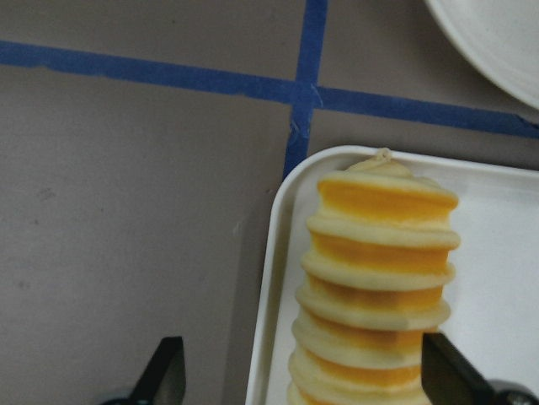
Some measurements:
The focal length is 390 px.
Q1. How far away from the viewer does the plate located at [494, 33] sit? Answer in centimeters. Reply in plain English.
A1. Seen from the camera, the plate located at [494, 33] lies at a depth of 17.4 cm.

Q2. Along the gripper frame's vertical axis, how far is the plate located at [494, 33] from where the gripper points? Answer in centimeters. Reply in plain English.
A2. According to the wrist camera, the plate located at [494, 33] sits relative to the claw's center line at 13.1 cm up.

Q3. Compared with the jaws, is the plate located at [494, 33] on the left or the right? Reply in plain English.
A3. In the photo, the plate located at [494, 33] is found to the right of the gripper.

